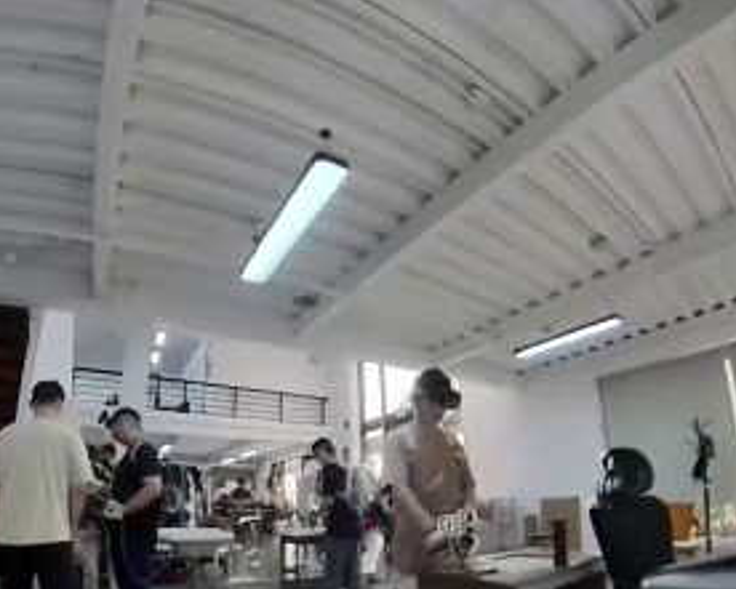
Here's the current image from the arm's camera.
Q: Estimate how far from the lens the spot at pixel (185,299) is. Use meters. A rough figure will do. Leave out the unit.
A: 3.4
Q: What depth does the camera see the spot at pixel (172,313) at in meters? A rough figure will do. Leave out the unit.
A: 3.3
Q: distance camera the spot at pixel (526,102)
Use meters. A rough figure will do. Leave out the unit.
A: 2.1
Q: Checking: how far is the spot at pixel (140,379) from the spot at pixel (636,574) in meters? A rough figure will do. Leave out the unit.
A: 3.5
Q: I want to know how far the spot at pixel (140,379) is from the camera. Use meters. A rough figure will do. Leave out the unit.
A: 3.0
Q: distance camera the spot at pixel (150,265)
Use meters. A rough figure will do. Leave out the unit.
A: 3.0
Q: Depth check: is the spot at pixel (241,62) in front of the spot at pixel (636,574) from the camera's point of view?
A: no
